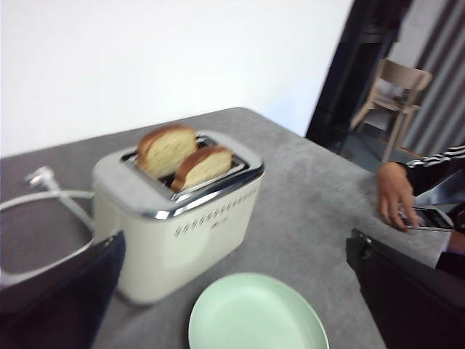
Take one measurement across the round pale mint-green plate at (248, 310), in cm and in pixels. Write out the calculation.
Real size ≈ 18.4 cm
Edges: (192, 311), (314, 311)
Size in the image = 314 − 192 = 122 px
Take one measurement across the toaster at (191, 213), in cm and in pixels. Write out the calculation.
Real size ≈ 25.3 cm
Edges: (94, 236), (256, 198)
Size in the image = √((256 − 94)² + (236 − 198)²) = 166 px
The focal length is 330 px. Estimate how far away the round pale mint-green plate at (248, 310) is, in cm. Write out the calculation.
Distance from the camera = focal length × real size ÷ size in the image = 330 × 18.4 ÷ 122 = 49.8 cm
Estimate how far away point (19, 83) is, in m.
0.662
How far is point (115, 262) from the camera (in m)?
0.099
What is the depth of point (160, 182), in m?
0.443
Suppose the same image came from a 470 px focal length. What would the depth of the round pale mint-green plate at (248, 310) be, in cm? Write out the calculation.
Distance from the camera = focal length × real size ÷ size in the image = 470 × 18.4 ÷ 122 = 70.9 cm
